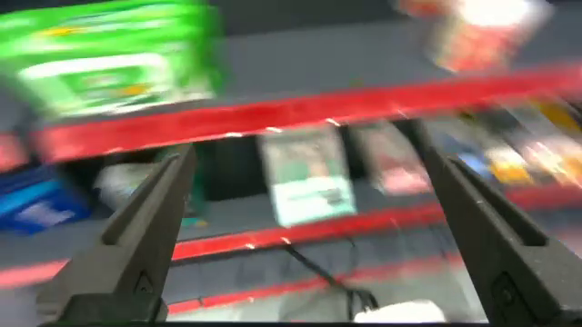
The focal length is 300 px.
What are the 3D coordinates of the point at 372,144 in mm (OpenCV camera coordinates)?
(211, -59, 767)

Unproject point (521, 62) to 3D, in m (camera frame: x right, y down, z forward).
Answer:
(0.292, -0.134, 0.373)

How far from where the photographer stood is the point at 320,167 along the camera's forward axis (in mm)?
673

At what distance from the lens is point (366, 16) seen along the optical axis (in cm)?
46.4

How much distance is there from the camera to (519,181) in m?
0.76

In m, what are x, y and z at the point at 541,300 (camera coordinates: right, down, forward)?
(0.057, 0.030, 0.068)

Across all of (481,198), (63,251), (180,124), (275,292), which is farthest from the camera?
(275,292)

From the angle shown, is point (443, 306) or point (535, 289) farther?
point (443, 306)

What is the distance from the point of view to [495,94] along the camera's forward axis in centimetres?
38.2

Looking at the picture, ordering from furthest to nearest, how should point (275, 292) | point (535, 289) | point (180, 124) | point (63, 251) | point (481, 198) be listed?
1. point (275, 292)
2. point (63, 251)
3. point (180, 124)
4. point (481, 198)
5. point (535, 289)

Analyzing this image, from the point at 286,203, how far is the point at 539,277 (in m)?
0.59

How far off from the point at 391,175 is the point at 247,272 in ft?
1.81

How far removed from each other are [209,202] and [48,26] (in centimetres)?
48.4

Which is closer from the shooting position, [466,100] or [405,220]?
[466,100]

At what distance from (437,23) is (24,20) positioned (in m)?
0.51

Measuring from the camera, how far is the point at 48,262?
64.5 centimetres

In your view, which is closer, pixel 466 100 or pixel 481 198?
pixel 481 198

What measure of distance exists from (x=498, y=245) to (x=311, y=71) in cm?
33.8

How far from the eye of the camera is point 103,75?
0.28 metres

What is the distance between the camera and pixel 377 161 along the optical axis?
0.74 meters

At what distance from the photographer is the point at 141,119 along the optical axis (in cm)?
34.1

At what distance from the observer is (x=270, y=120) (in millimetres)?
367

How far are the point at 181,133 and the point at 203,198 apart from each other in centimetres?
34.2
